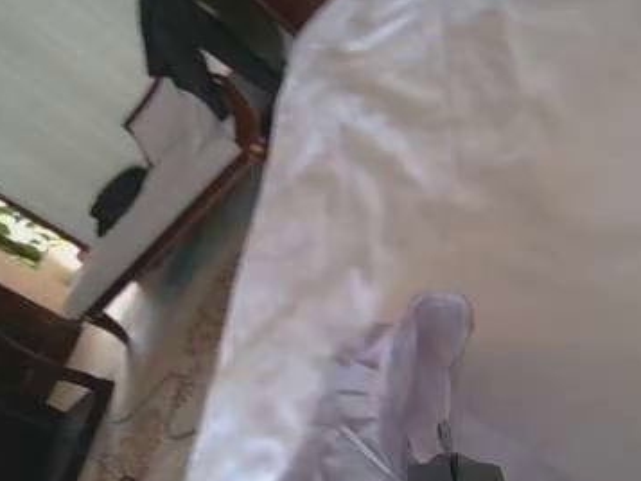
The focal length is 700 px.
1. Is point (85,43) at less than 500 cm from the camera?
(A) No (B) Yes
B
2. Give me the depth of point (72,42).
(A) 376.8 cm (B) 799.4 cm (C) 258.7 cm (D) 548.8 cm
A
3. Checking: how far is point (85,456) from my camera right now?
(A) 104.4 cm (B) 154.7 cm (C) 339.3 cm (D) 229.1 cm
C
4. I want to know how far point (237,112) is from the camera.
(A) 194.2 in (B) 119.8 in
B
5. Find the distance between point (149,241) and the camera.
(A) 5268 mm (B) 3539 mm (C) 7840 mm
B
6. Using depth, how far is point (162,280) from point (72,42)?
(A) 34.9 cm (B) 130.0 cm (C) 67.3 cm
B
